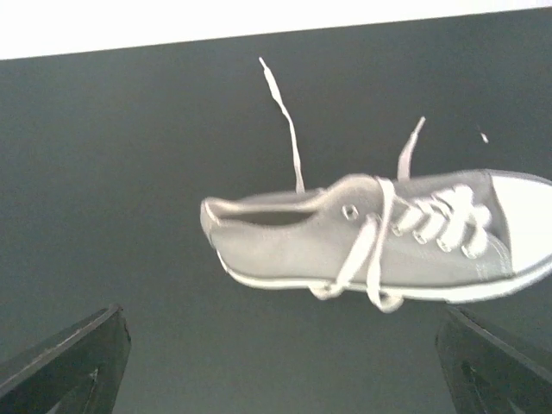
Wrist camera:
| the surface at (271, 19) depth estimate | 35.4 centimetres |
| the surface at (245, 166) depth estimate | 31.2 centimetres |
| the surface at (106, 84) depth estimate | 37.4 centimetres |
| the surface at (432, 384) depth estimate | 23.2 centimetres |
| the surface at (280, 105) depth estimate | 32.8 centimetres |
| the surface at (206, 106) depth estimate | 34.2 centimetres |
